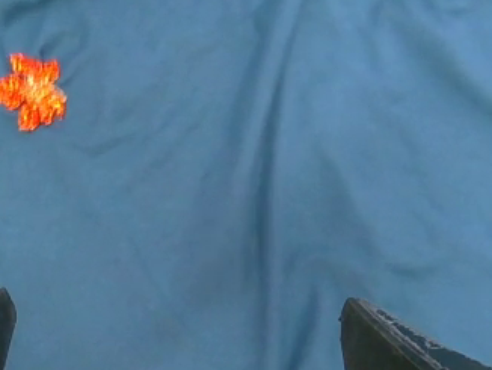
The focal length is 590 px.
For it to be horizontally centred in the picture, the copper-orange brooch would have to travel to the right.
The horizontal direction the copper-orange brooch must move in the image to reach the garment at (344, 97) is right.
